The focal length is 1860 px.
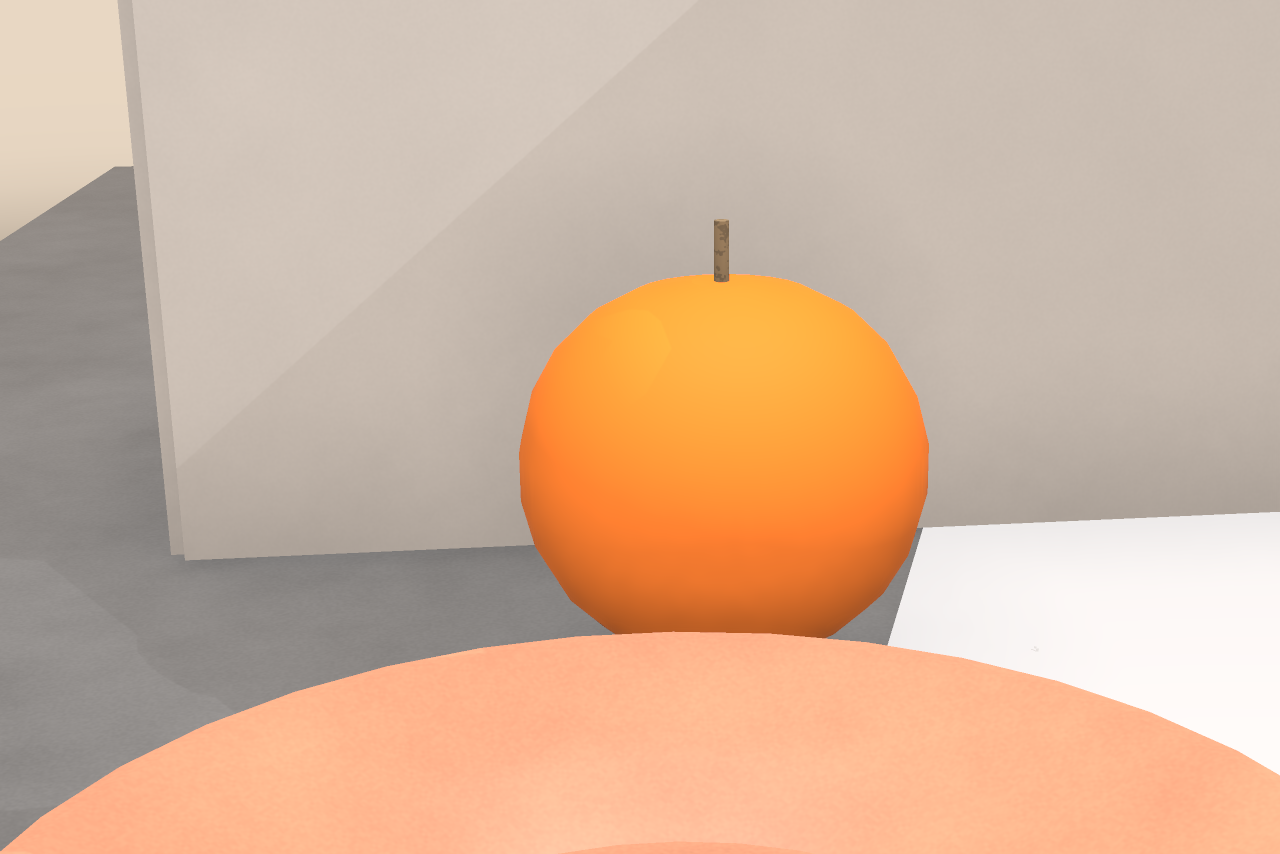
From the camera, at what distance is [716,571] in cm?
28.8

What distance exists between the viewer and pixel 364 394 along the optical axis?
0.364 meters

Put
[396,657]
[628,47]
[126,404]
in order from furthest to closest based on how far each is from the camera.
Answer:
[126,404] → [628,47] → [396,657]

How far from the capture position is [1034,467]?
379 millimetres

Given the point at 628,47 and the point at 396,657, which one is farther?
the point at 628,47

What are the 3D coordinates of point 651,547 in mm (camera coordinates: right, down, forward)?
(2, 19, 289)

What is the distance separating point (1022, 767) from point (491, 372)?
5.91 inches

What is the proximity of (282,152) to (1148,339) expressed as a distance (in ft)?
0.570

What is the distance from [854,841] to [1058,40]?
6.86 inches

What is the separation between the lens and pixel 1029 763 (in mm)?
251

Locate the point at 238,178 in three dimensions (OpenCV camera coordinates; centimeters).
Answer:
(-7.5, -4.7, 35.0)

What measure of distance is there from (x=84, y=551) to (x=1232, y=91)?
0.246 meters

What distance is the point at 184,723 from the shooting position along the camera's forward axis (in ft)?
0.995

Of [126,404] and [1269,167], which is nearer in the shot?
[1269,167]

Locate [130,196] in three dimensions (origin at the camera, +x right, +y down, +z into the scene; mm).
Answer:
(-219, -99, 801)

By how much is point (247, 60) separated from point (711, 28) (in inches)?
3.39

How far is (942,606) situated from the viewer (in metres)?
0.340

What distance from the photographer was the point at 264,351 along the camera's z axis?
0.360 m

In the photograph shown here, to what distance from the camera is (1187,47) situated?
0.357 meters

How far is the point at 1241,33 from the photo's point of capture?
0.357 m

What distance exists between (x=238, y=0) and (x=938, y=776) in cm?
19.0

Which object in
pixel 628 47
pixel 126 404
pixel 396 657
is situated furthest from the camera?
pixel 126 404

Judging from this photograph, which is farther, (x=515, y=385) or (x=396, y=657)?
(x=515, y=385)
